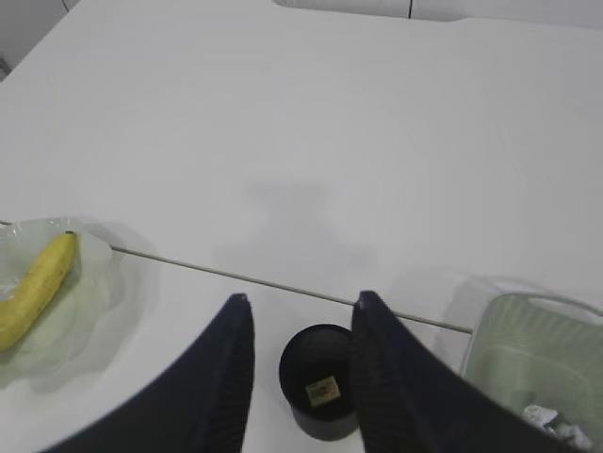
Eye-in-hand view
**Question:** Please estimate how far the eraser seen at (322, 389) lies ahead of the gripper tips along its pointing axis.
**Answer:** 257 mm

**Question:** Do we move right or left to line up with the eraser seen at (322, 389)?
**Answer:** right

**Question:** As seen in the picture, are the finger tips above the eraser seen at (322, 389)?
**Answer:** yes

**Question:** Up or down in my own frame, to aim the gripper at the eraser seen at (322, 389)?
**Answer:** down

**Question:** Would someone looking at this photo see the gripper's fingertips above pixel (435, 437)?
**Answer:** yes

